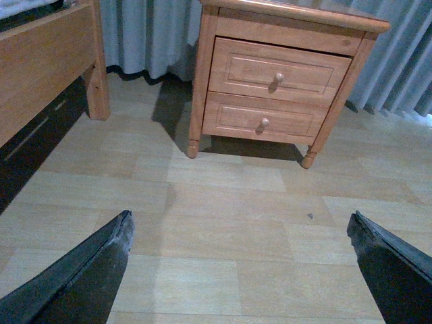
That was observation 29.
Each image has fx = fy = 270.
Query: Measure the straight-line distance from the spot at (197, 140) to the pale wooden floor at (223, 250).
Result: ~36.3 cm.
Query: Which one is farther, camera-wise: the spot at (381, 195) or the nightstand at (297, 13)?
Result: The spot at (381, 195).
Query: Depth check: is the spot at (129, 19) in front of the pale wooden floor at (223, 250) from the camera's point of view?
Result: No.
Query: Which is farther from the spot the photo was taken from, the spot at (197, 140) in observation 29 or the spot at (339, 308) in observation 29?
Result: The spot at (197, 140) in observation 29.
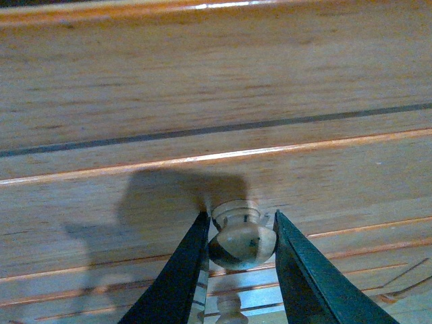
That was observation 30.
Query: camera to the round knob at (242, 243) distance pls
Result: ~8.6 cm.
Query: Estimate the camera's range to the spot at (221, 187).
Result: ~8.7 cm.
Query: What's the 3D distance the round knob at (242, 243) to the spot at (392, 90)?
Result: ~5.9 cm.
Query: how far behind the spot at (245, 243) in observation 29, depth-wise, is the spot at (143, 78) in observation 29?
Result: ~65.9 cm.
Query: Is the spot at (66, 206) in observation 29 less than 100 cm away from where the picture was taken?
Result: Yes.
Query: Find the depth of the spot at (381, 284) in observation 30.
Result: ~23.7 cm.
